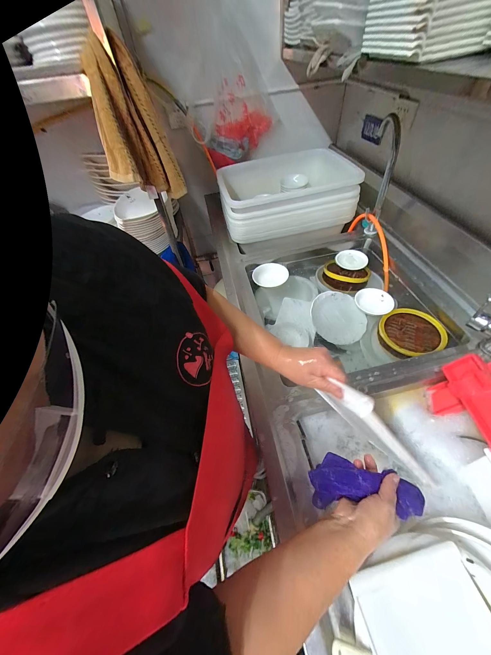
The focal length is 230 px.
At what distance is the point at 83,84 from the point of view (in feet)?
1.86

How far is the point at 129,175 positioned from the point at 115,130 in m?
0.10

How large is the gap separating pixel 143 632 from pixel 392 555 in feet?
1.29

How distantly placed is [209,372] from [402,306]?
2.333 ft

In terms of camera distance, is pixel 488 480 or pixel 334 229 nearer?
pixel 488 480

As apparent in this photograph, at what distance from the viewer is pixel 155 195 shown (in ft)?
2.45

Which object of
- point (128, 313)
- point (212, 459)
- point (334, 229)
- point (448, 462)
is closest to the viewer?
point (128, 313)

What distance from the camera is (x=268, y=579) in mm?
271

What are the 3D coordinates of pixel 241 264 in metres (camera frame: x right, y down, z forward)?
(-0.014, -0.240, 0.888)

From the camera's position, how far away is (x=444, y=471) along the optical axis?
48.1 cm

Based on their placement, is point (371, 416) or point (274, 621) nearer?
point (274, 621)

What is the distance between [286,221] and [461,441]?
830 millimetres

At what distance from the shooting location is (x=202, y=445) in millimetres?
252

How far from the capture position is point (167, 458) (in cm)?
21.0

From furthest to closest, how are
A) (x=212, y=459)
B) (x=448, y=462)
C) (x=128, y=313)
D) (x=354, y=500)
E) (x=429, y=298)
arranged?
(x=429, y=298), (x=448, y=462), (x=354, y=500), (x=212, y=459), (x=128, y=313)

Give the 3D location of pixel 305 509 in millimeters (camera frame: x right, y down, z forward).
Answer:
(110, 335, 430)

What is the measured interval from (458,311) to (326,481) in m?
0.62

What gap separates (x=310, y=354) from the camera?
38.7 centimetres

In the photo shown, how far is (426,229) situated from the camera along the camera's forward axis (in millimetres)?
801

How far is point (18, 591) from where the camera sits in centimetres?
11.7

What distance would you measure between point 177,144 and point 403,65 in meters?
0.95

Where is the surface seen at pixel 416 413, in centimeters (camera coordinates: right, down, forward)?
(40.7, 20.5, 55.3)

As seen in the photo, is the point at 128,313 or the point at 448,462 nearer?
the point at 128,313
